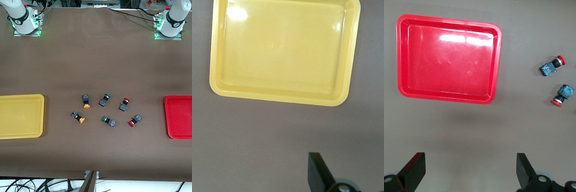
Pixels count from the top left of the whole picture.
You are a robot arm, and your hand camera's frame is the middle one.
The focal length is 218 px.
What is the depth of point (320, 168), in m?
0.124
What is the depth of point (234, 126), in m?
0.569
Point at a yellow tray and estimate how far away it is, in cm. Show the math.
Location: (284, 43)
Opposite edges: (212, 37), (354, 50)
Size in pixels = √((354 − 212)² + (50 − 37)²) = 143 px
True size ≈ 33.5 cm
Depth = focal length × true size / size in pixels = 218 × 33.5 / 143 = 51.1 cm
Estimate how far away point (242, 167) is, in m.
0.584
